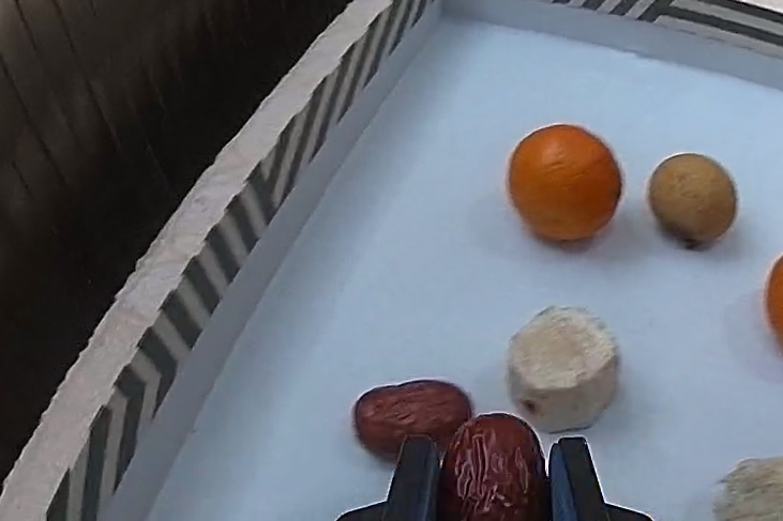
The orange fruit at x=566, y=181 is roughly 33 mm across.
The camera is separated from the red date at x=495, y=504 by 109 mm.
